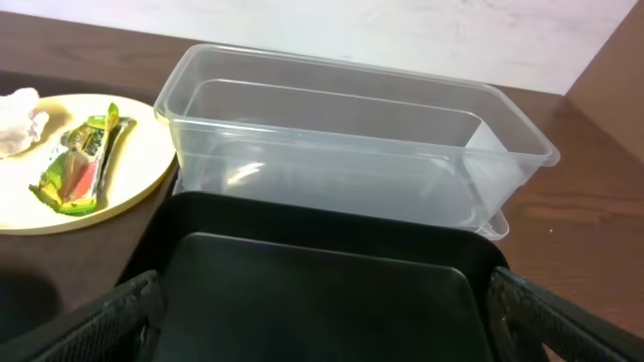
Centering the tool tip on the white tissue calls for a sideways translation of 28.2 cm left.
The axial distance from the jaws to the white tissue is 22.5 cm.
